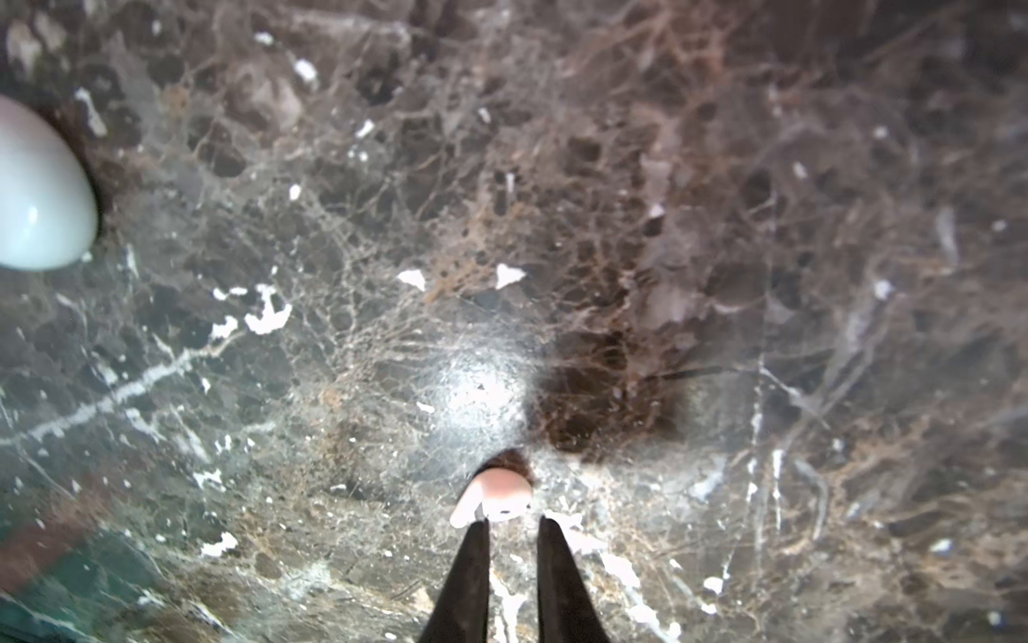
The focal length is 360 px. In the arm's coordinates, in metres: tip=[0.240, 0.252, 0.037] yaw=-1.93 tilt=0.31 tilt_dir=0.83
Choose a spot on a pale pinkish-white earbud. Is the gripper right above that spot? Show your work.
Pale pinkish-white earbud: at (498, 490)
Where the gripper would land: (528, 472)
Gap right in the image ~ -0.009 m
Gap up in the image ~ -0.007 m
Image right, in the arm's axes = (cos(yaw), sin(yaw)) = (cos(-1.93), sin(-1.93)) = (-0.352, -0.936)
Image up, in the arm's axes = (-sin(yaw), cos(yaw)) = (0.936, -0.352)
Move = gap right * image right + gap up * image up = -0.009 * (-0.352, -0.936) + (-0.007) * (0.936, -0.352) = (-0.003, 0.011) m
Target = tip + move = (0.240, 0.252) + (-0.003, 0.011) = (0.237, 0.263) m
Length of the move = sqrt((-0.003)**2 + 0.011**2) = 0.011 m
Lined up (within 0.02 m)? 0.011 < 0.02, so yes
